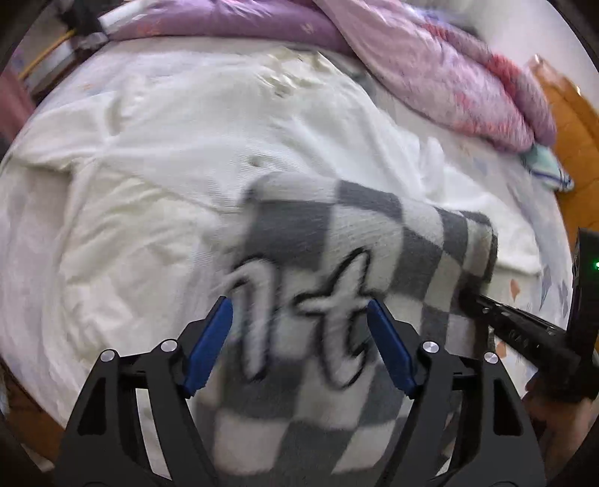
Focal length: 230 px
Of pixel <258, 99> and pixel <407, 89>, the lower depth value goes to pixel <258, 99>.
The picture puts pixel <186, 82> at a depth of 28.5 cm.
Looking through the camera, pixel <369, 91> is about 36.9 cm away.
From the viewpoint of this photo, pixel <208, 162> is 24.0 cm away.
Between pixel <110, 219> and pixel <448, 220>, the one more in the foreground is pixel <448, 220>.
